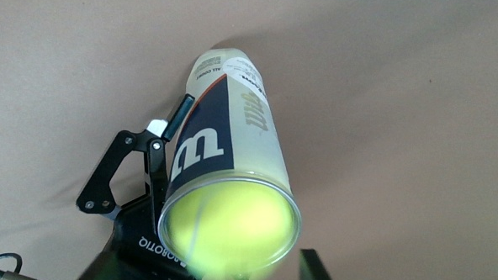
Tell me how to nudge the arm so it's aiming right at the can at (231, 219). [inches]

Correction is 0.4 inches right and 1.0 inches up.

